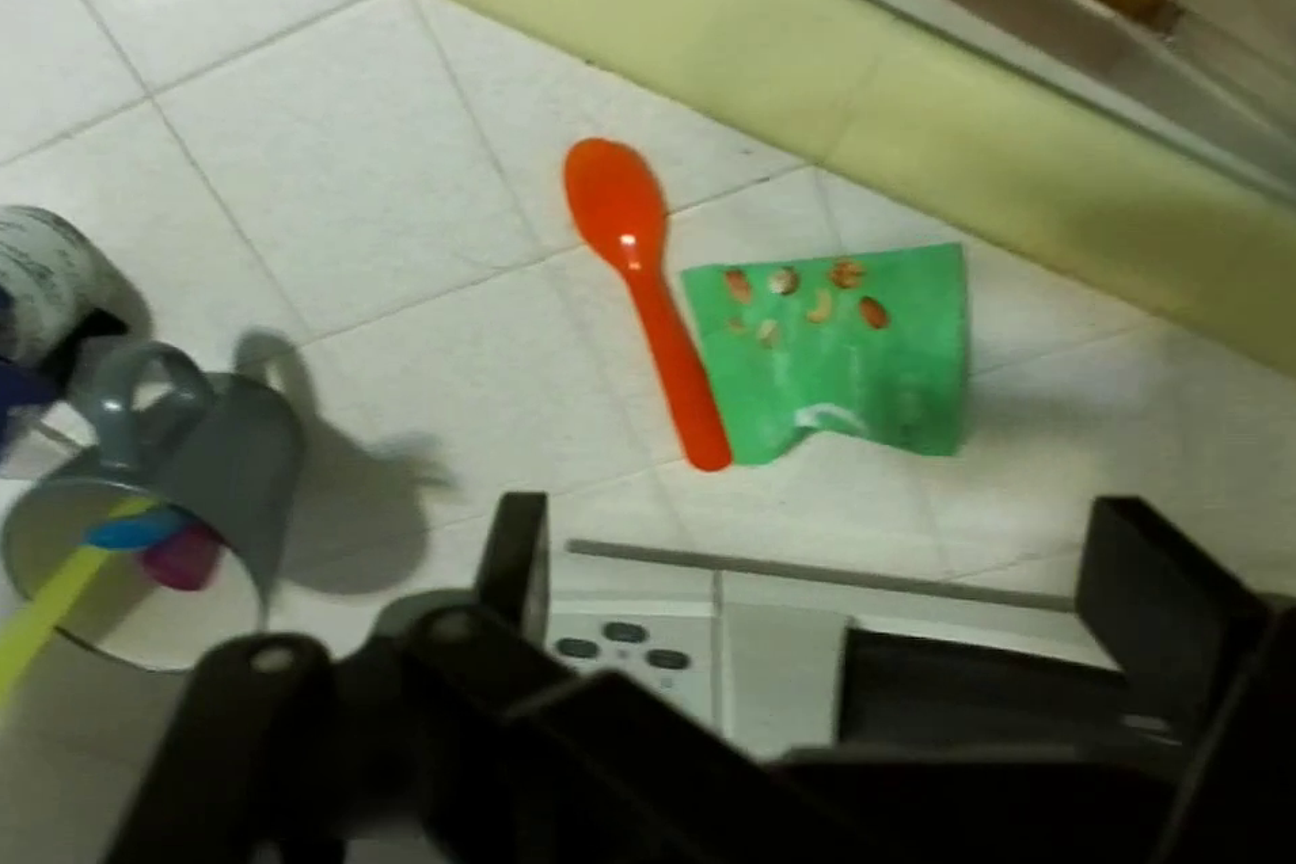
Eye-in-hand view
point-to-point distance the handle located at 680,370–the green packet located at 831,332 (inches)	2.5
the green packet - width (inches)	2.6
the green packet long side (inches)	3.8
